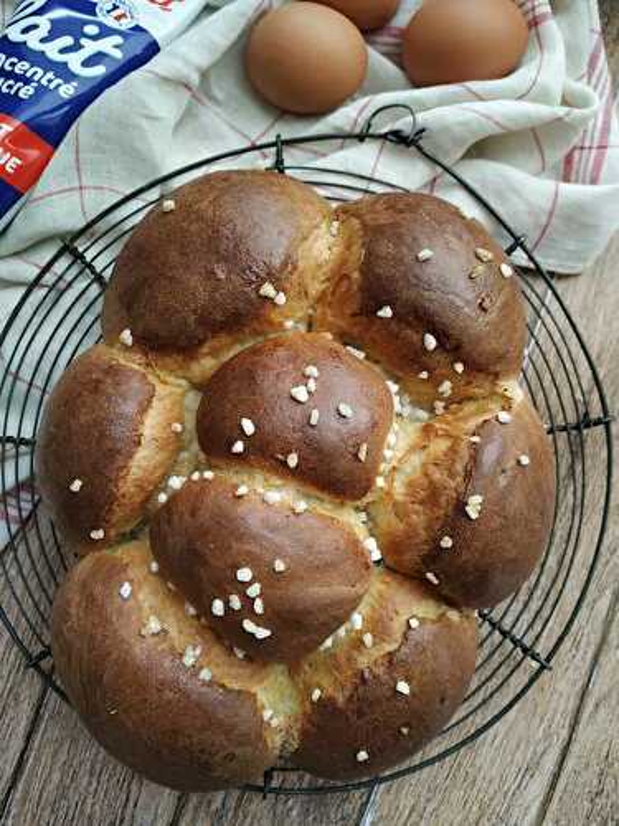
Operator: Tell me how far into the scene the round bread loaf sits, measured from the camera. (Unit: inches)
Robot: 22.0 inches
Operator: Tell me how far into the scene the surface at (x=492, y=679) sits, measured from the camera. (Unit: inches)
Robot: 26.9 inches
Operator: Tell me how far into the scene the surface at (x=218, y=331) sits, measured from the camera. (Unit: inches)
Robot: 22.8 inches
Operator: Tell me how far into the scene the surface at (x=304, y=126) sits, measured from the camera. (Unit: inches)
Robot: 27.9 inches
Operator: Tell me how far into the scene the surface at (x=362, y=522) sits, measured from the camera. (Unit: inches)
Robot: 22.9 inches
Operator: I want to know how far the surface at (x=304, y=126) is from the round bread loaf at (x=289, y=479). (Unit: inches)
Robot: 9.2 inches
